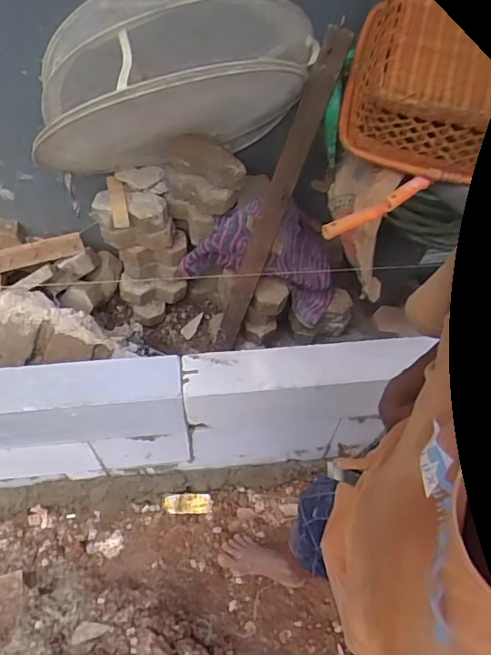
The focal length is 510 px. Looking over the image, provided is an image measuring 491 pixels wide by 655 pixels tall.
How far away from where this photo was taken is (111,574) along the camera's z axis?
139.9 cm

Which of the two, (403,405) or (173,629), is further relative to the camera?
(173,629)

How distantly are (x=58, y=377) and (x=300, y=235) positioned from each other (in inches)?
32.70

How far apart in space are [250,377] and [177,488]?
59.9 centimetres

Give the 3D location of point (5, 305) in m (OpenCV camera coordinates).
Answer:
(-0.675, -0.063, 1.421)

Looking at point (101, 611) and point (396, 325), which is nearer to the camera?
point (101, 611)

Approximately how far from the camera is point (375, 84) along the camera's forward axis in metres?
1.019

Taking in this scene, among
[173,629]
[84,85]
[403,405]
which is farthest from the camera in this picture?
[173,629]

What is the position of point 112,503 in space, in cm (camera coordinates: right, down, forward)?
(-39.5, 52.1, 150.0)

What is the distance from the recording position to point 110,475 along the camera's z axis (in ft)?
4.722

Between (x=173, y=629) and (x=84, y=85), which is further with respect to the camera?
(x=173, y=629)

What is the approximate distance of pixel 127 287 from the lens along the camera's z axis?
160.7 cm

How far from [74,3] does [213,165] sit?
481 mm

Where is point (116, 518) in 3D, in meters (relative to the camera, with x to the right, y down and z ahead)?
(-0.380, 0.563, 1.497)

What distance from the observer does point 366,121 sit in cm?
106.9

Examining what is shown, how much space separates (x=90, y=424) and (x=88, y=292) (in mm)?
566

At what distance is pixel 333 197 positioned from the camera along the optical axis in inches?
51.97

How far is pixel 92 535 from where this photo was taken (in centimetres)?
146.4

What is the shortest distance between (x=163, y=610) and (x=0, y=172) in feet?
4.139

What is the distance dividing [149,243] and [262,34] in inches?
25.78

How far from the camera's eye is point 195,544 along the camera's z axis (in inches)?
57.00

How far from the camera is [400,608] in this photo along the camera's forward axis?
0.383 metres

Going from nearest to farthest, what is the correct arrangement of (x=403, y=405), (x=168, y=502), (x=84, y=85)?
(x=403, y=405), (x=84, y=85), (x=168, y=502)
